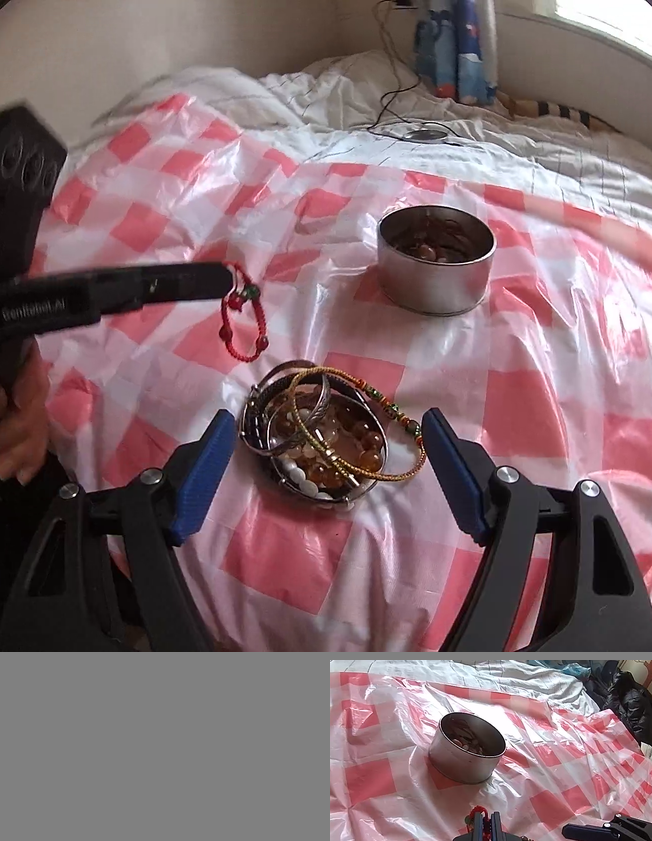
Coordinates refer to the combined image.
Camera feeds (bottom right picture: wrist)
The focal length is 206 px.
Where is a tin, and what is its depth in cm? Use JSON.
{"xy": [466, 753], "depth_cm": 23.7}
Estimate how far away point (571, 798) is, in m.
0.346
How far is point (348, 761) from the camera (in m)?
0.205
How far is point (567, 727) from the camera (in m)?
0.567
